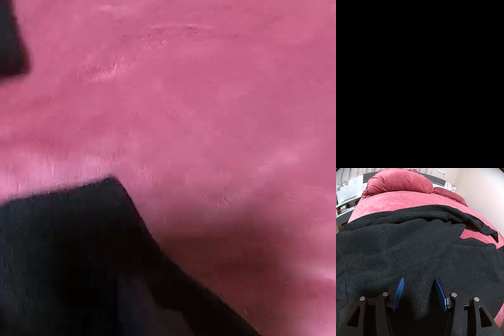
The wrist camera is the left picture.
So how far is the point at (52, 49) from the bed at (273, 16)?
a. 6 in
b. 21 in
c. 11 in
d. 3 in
d.
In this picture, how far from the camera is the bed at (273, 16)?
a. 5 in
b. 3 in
a.
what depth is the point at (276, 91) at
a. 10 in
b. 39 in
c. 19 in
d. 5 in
d.
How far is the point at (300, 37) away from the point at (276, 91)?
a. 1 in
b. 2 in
a.
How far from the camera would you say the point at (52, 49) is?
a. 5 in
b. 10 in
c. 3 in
a.
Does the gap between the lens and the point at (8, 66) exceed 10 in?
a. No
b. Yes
a.
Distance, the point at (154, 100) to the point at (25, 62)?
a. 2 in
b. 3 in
a.
